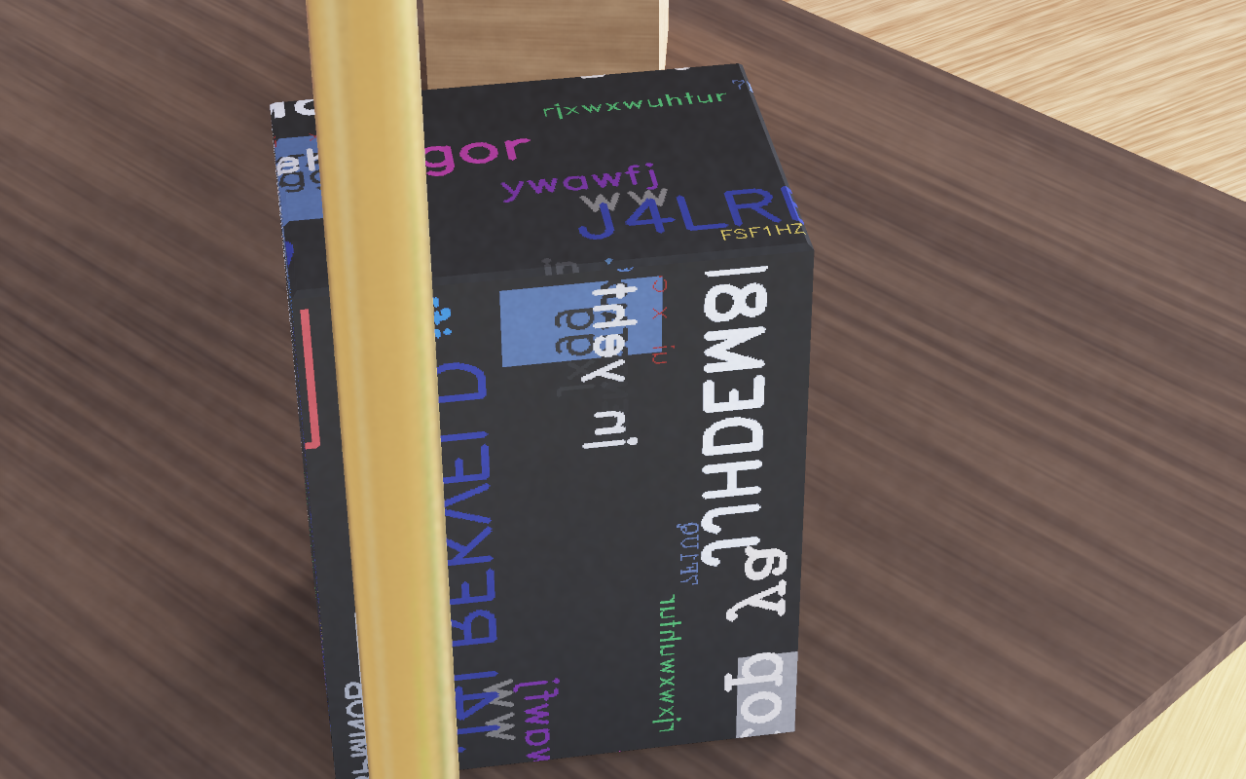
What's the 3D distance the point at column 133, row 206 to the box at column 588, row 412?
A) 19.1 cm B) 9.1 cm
A)
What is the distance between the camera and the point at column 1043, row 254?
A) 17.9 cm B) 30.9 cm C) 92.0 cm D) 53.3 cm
D)
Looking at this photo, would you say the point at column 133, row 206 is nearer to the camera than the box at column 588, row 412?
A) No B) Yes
A)
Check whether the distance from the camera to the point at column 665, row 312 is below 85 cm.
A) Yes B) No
A)
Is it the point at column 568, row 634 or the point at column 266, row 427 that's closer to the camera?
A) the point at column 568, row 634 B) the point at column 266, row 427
A)
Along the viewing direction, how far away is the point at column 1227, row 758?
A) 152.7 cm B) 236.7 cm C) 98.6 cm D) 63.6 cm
C)
